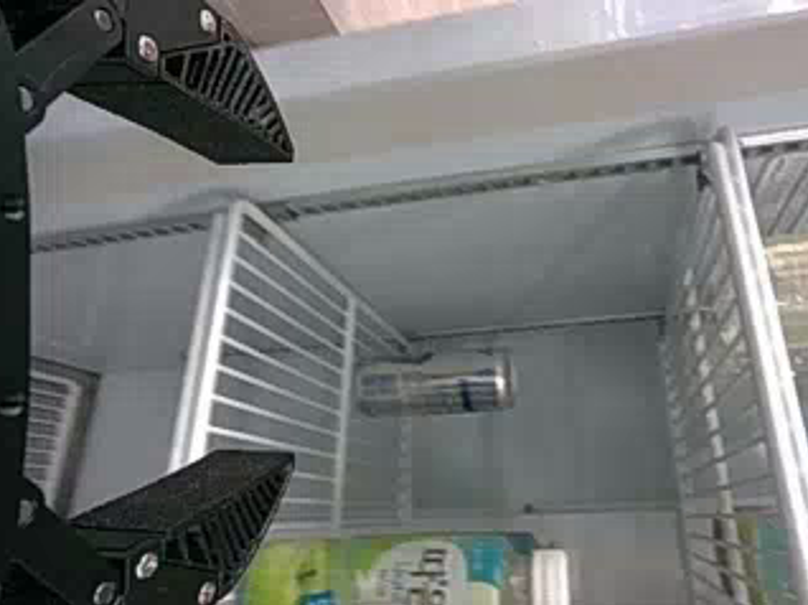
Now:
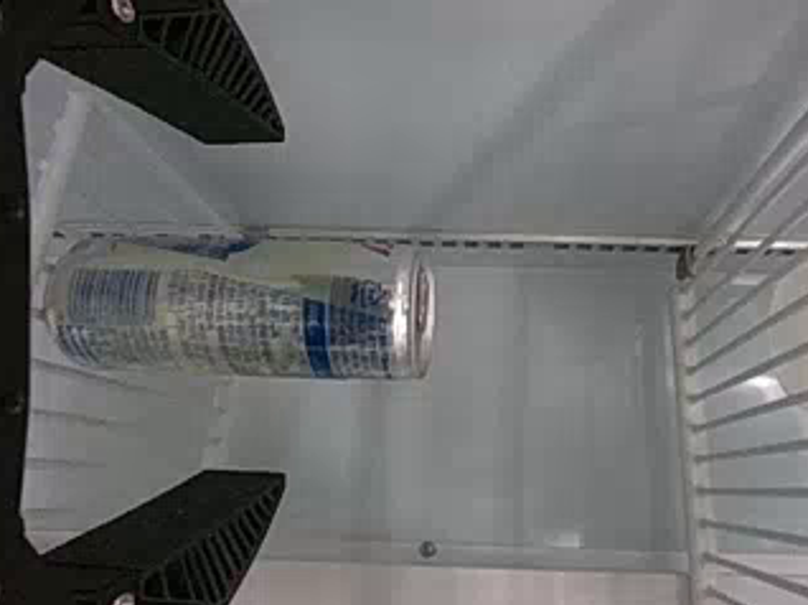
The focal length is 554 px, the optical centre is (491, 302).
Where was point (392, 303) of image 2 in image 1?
[496, 377]
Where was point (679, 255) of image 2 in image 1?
[659, 321]
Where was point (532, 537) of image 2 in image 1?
[588, 497]
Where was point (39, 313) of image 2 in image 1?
[350, 394]
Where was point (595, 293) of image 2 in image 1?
[613, 347]
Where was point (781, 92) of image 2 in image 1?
[666, 255]
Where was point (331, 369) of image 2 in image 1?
[472, 408]
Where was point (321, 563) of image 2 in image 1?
[469, 517]
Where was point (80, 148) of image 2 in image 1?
[354, 322]
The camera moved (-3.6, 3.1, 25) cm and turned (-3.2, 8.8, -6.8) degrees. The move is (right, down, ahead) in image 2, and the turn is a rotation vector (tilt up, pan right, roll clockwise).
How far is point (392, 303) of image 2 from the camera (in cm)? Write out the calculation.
Same point in image 1: (496, 377)
Lens distortion: small
Corrected for the turn = (496, 377) rotated by (3.2, -8.8, 6.8) degrees = (404, 341)
Disparity in y = 341 - 303 = 38 px
Pixels from centre = 341 - 302 = 39 px
Depth = (focal length * move down - pixels from centre * move ahead) / disparity = (554 * 3.1 - 39 * 25) / 38 = (1717.4 - 975) / 38 = 742.4 / 38 = 19.5 cm
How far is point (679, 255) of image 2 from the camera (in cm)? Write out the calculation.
Same point in image 1: (659, 321)
Lens distortion: small
Corrected for the turn = (659, 321) rotated by (3.2, -8.8, 6.8) degrees = (568, 304)
Disparity in x = 568 - 679 = -111 px
Pixels from centre = 568 - 491 = 77 px
Depth = (focal length * move right - pixels from centre * move ahead) / disparity = (554 * (-3.6) - 77 * 25) / (-111) = (-1994.4 - 1925) / (-111) = -3919.4 / (-111) = 35.3 cm
